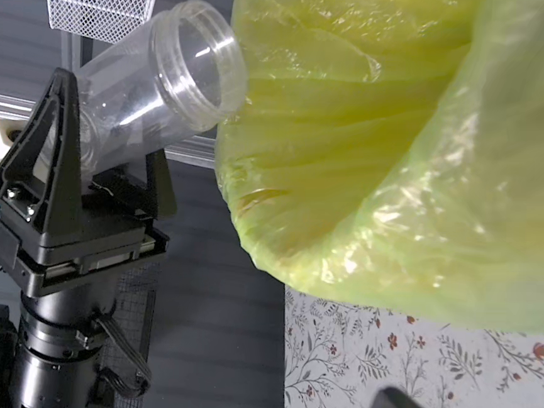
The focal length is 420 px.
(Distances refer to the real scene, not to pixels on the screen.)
The spot at (190, 261) lies at a distance from the spot at (61, 267) of about 663 millimetres.
From the lens, the spot at (145, 85) is about 169 millimetres away.
The spot at (190, 261) lies at roughly 840 millimetres from the camera.
The spot at (429, 227) lies at roughly 129 millimetres from the camera.
The estimated depth of the spot at (270, 138) from the camera is 305 millimetres.
The additional distance from the camera to the spot at (144, 407), beyond the spot at (61, 267), is 552 millimetres.
From the spot at (270, 138) to the spot at (145, 85) it is 145 millimetres.
